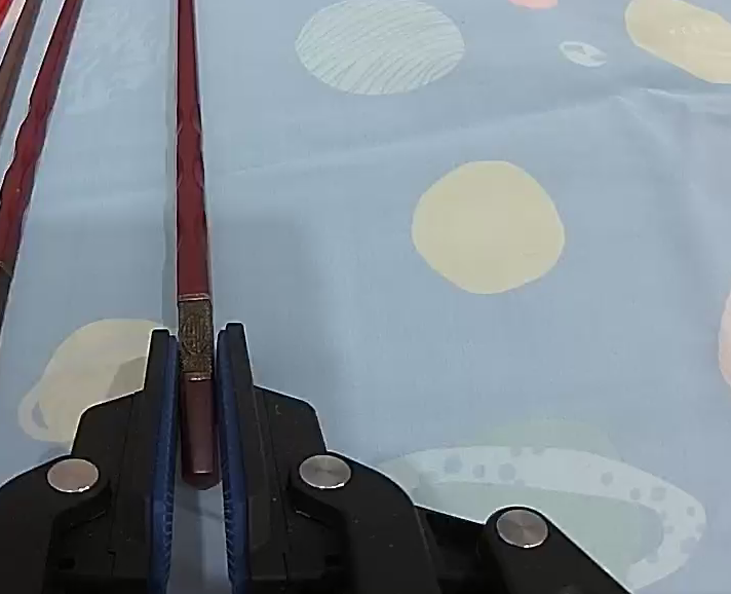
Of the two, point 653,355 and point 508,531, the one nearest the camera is point 508,531.
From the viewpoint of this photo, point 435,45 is 18 cm away.
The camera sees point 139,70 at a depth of 17 cm.
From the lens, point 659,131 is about 16 cm away.
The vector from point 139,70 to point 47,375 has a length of 10 cm.
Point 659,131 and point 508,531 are 13 cm apart.
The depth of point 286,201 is 15 cm.
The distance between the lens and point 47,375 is 13 cm.
